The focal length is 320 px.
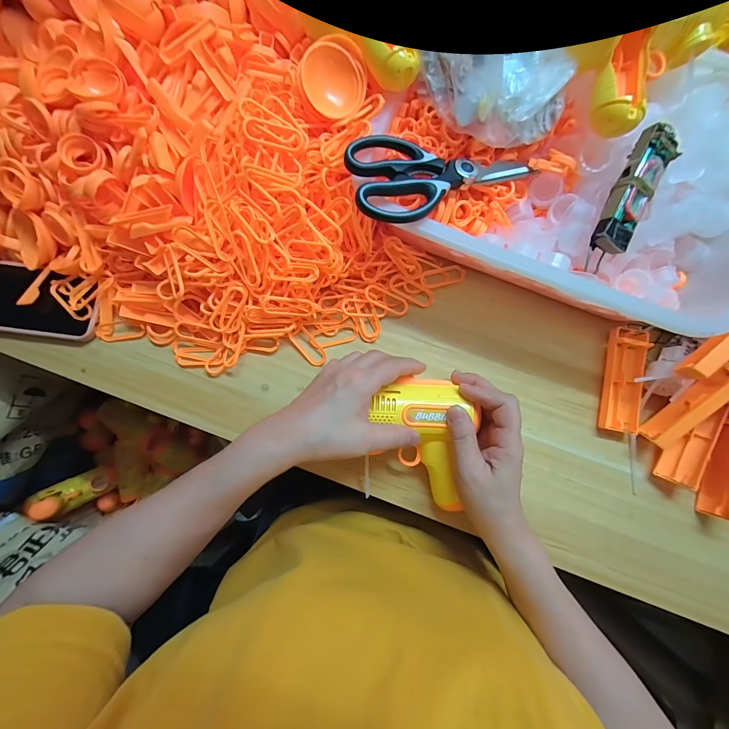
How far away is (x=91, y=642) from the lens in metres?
0.195

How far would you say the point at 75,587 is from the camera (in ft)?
0.739

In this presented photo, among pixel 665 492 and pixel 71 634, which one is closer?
pixel 71 634

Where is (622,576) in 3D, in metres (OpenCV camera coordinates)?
(0.258, 0.212, 0.322)

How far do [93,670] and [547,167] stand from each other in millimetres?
511

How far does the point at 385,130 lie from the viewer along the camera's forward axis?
1.021ft

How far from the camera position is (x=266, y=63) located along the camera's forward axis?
32.7 cm

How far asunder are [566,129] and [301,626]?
473 mm

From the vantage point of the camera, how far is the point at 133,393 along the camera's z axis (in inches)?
14.36

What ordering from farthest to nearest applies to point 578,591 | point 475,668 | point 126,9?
point 578,591, point 126,9, point 475,668

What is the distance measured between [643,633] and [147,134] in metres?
1.198

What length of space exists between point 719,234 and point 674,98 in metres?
0.139

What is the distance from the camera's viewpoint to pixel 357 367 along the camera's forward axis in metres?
0.283

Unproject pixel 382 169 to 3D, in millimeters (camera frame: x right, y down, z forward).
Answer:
(16, -169, 279)

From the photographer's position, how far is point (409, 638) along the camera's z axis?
199 mm

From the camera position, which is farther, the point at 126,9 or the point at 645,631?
the point at 645,631

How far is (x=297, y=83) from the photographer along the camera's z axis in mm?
291

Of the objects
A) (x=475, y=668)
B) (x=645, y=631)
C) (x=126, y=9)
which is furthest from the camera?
(x=645, y=631)

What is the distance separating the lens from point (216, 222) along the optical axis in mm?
305

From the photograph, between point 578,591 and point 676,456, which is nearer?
point 676,456

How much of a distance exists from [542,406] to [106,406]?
81.5 centimetres

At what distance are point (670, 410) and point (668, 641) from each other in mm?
695

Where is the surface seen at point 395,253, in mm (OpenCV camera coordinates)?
(33, -120, 350)
